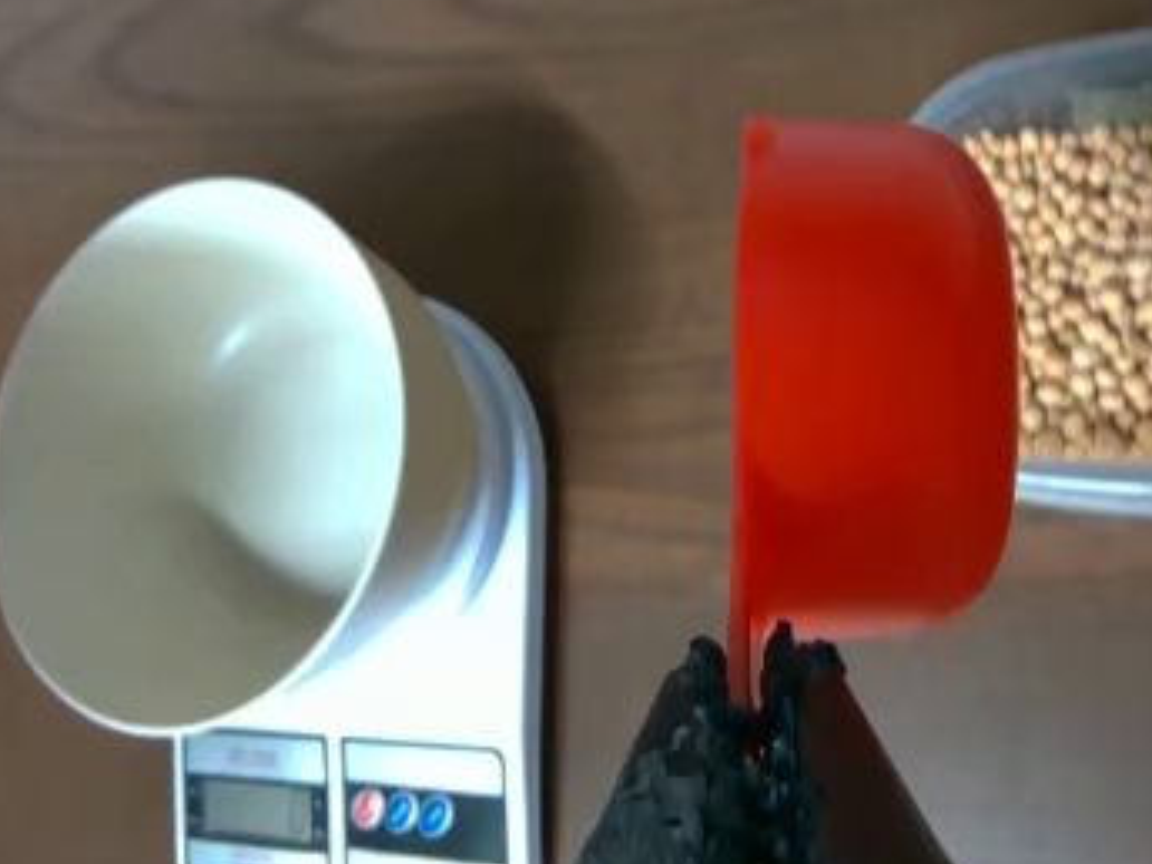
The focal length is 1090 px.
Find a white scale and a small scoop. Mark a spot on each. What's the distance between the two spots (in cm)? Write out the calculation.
White scale: pixel (353, 798), depth ≈ 37.8 cm
Small scoop: pixel (875, 272), depth ≈ 9.7 cm
Difference across the image ≈ 21.5 cm
Depth difference = 37.8 − 9.7 = 28.1 cm
Distance = √(difference across the image² + depth difference²) = √(21.5² + 28.1²) = 35.4 cm
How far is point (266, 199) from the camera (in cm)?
33.1
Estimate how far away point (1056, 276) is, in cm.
28.7
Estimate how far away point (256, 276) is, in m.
0.377
